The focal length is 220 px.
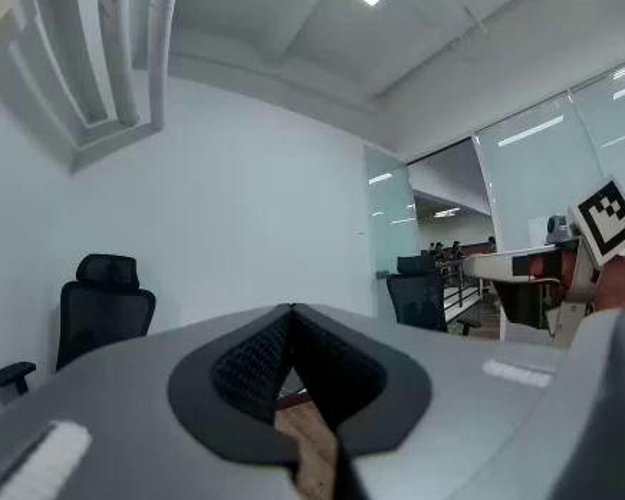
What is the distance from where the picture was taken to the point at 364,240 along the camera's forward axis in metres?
2.167

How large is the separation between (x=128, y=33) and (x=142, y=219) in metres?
1.022

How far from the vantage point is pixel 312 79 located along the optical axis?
6.919 feet

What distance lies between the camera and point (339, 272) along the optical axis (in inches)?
76.75

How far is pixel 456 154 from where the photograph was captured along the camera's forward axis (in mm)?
2542

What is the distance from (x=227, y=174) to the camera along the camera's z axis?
1407 millimetres

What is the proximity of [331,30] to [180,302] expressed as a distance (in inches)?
117.95

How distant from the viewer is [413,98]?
2.479 m

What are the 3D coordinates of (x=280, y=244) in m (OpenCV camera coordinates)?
(-0.239, -0.035, 1.637)

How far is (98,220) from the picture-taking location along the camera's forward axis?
929 millimetres

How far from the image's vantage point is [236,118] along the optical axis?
4.732 feet

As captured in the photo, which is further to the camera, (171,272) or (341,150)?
(341,150)

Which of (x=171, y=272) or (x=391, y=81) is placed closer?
(x=171, y=272)

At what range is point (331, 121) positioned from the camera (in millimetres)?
2282

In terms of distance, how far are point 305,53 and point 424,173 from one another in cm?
255.3

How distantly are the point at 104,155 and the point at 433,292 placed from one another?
2645mm

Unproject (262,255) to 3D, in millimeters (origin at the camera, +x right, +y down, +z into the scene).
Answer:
(-361, 42, 1547)

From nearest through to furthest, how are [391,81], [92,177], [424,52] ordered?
[92,177] → [424,52] → [391,81]

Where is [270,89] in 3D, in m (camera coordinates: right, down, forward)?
(-0.416, -1.649, 1.807)

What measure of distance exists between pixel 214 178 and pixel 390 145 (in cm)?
258.5

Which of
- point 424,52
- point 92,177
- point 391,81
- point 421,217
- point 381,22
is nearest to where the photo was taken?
point 92,177

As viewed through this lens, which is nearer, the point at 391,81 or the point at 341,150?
the point at 341,150

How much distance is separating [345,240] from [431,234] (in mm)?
2693
